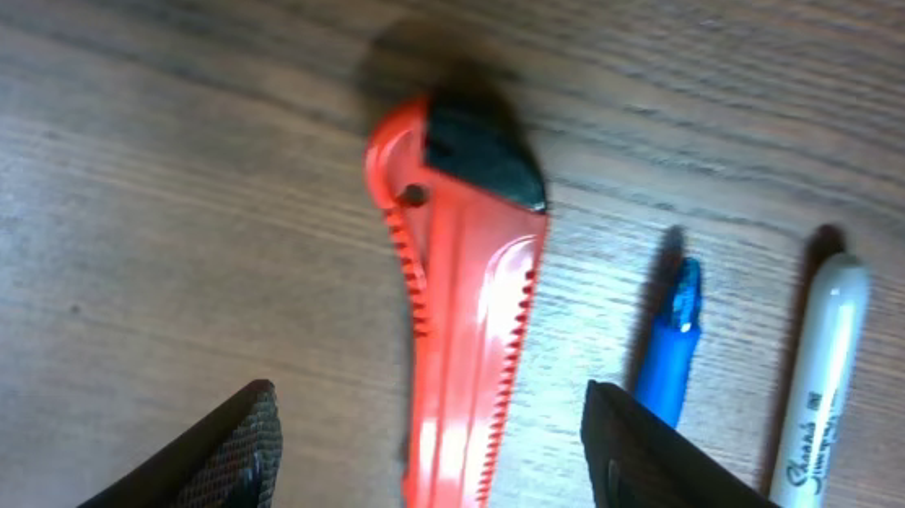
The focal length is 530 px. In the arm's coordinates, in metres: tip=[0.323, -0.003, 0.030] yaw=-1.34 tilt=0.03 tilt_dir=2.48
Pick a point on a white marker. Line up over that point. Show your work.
White marker: pixel (839, 293)
Where the gripper would land: (437, 315)
Error right in the picture ≈ 0.090 m
Error up in the picture ≈ 0.006 m
Picture right, in the arm's axes = (cos(yaw), sin(yaw)) = (cos(-1.34), sin(-1.34)) = (0.229, -0.973)
Picture up, in the arm's axes = (-sin(yaw), cos(yaw)) = (0.973, 0.229)
Move = error right × picture right + error up × picture up = 0.090 × (0.229, -0.973) + 0.006 × (0.973, 0.229) = (0.026, -0.086) m
Target = tip + move = (0.323, -0.003) + (0.026, -0.086) = (0.349, -0.089) m
Distance to move = √(0.026² + (-0.086)²) = 0.090 m
Lined up before the move (within 0.02 m)? 0.090 ≥ 0.02, so no
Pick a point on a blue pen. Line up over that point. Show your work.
Blue pen: pixel (676, 326)
Where the gripper would land: (437, 315)
Error right in the picture ≈ 0.055 m
Error up in the picture ≈ -0.005 m
Picture right, in the arm's axes = (cos(yaw), sin(yaw)) = (cos(-1.34), sin(-1.34)) = (0.229, -0.973)
Picture up, in the arm's axes = (-sin(yaw), cos(yaw)) = (0.973, 0.229)
Move = error right × picture right + error up × picture up = 0.055 × (0.229, -0.973) + (-0.005) × (0.973, 0.229) = (0.008, -0.055) m
Target = tip + move = (0.323, -0.003) + (0.008, -0.055) = (0.331, -0.058) m
Distance to move = √(0.008² + (-0.055)²) = 0.056 m
Lined up before the move (within 0.02 m)? 0.056 ≥ 0.02, so no
